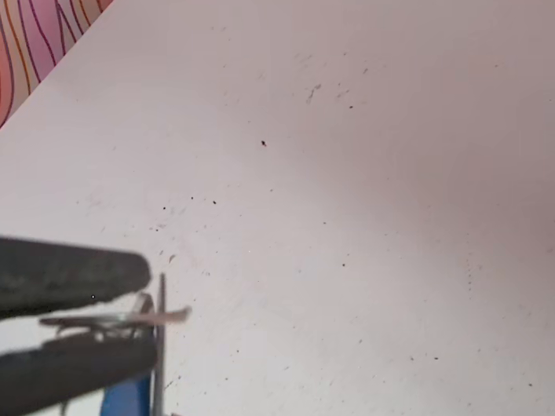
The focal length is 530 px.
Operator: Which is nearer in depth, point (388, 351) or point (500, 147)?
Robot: Point (388, 351)
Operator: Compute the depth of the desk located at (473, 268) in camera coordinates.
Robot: 45cm
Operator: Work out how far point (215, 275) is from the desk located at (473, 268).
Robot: 20cm
